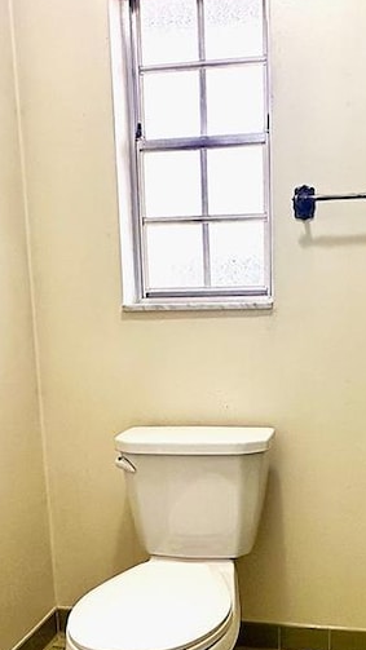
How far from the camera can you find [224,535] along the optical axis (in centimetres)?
156

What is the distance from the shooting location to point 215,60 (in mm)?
1901

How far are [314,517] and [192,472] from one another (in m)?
0.42

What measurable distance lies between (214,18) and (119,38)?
288 millimetres

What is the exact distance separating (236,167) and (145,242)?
364 millimetres

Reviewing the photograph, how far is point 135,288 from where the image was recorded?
6.26 feet

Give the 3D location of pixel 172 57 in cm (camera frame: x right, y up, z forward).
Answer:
(-1, 79, 195)

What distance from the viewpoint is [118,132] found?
1.84 meters

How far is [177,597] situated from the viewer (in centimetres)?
129

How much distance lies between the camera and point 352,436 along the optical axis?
5.41 ft

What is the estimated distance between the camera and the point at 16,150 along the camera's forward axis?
1909 millimetres

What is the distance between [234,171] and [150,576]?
1188 mm

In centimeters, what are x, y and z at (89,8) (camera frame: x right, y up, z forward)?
(-24, 86, 185)

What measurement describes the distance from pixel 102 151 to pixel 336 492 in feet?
3.93

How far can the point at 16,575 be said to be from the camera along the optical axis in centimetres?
178

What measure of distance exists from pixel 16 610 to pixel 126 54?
5.52 feet

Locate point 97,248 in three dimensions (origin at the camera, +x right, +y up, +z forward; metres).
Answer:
(-0.24, 0.21, 1.87)

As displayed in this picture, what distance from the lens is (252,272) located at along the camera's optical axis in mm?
1862
